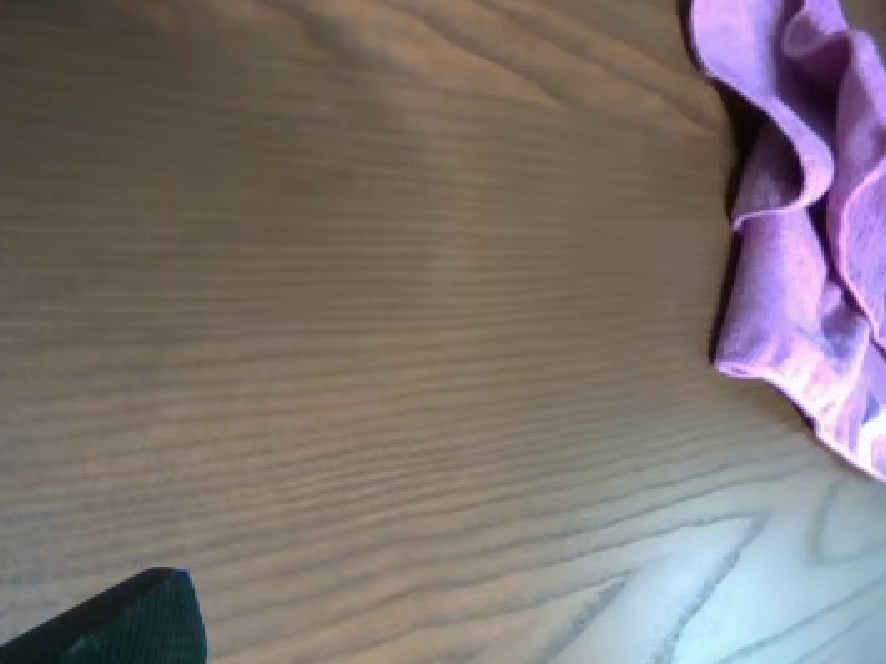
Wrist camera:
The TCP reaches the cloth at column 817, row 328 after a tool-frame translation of 12.6cm right, 10.8cm down and 29.5cm forward.
